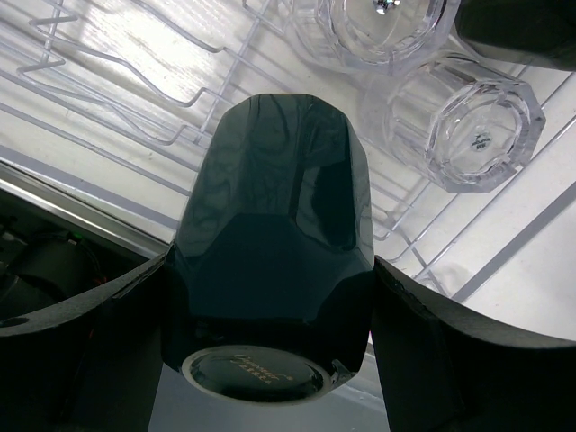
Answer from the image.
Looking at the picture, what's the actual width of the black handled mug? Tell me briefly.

About 6 centimeters.

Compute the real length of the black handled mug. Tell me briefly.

Probably 12 centimeters.

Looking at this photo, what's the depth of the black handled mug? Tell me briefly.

Roughly 10 centimeters.

